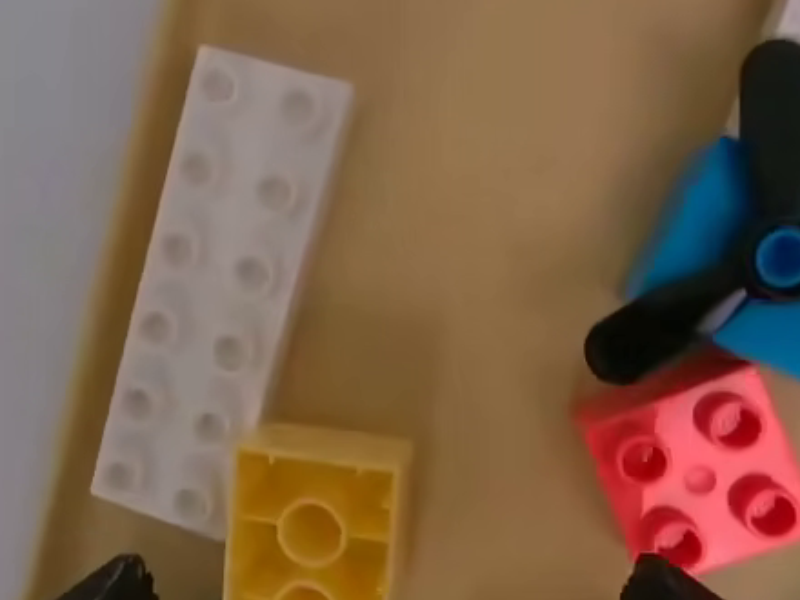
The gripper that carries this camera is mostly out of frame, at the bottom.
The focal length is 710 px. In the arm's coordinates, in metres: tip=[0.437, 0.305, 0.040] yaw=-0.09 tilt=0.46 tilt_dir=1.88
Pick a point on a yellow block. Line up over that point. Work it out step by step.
Yellow block: at (317, 504)
Going straight down, the gripper lands at: (432, 490)
Offset right in the image ≈ -0.019 m
Offset up in the image ≈ 0.001 m
Image right, in the arm's axes = (cos(yaw), sin(yaw)) = (cos(-0.09), sin(-0.09)) = (0.996, -0.090)
Image up, in the arm's axes = (-sin(yaw), cos(yaw)) = (0.090, 0.996)
Move = offset right × image right + offset up × image up = -0.019 × (0.996, -0.090) + 0.001 × (0.090, 0.996) = (-0.019, 0.003) m
Target = tip + move = (0.437, 0.305) + (-0.019, 0.003) = (0.418, 0.308) m
Length of the move = √((-0.019)² + 0.003²) = 0.019 m
Lined up before the move (within 0.02 m)? 0.019 < 0.02, so yes
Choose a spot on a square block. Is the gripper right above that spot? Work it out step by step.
Square block: at (786, 339)
Going straight down, the gripper lands at: (432, 490)
Offset right in the image ≈ 0.062 m
Offset up in the image ≈ 0.033 m
Image right, in the arm's axes = (cos(yaw), sin(yaw)) = (cos(-0.09), sin(-0.09)) = (0.996, -0.090)
Image up, in the arm's axes = (-sin(yaw), cos(yaw)) = (0.090, 0.996)
Move = offset right × image right + offset up × image up = 0.062 × (0.996, -0.090) + 0.033 × (0.090, 0.996) = (0.065, 0.027) m
Target = tip + move = (0.437, 0.305) + (0.065, 0.027) = (0.502, 0.332) m
Length of the move = √(0.065² + 0.027²) = 0.070 m
Lined up (within 0.02 m)? 0.070 ≥ 0.02, so no
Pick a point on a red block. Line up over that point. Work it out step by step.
Red block: at (700, 477)
Going straight down, the gripper lands at: (432, 490)
Offset right in the image ≈ 0.049 m
Offset up in the image ≈ 0.008 m
Image right, in the arm's axes = (cos(yaw), sin(yaw)) = (cos(-0.09), sin(-0.09)) = (0.996, -0.090)
Image up, in the arm's axes = (-sin(yaw), cos(yaw)) = (0.090, 0.996)
Move = offset right × image right + offset up × image up = 0.049 × (0.996, -0.090) + 0.008 × (0.090, 0.996) = (0.050, 0.004) m
Target = tip + move = (0.437, 0.305) + (0.050, 0.004) = (0.487, 0.309) m
Length of the move = √(0.050² + 0.004²) = 0.050 m
Lined up before the move (within 0.02 m)? 0.050 ≥ 0.02, so no
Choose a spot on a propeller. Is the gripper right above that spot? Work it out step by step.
Propeller: at (782, 259)
Going straight down, the gripper lands at: (432, 490)
Offset right in the image ≈ 0.059 m
Offset up in the image ≈ 0.046 m
Image right, in the arm's axes = (cos(yaw), sin(yaw)) = (cos(-0.09), sin(-0.09)) = (0.996, -0.090)
Image up, in the arm's axes = (-sin(yaw), cos(yaw)) = (0.090, 0.996)
Move = offset right × image right + offset up × image up = 0.059 × (0.996, -0.090) + 0.046 × (0.090, 0.996) = (0.063, 0.041) m
Target = tip + move = (0.437, 0.305) + (0.063, 0.041) = (0.500, 0.346) m
Length of the move = √(0.063² + 0.041²) = 0.075 m
Lined up (within 0.02 m)? 0.075 ≥ 0.02, so no
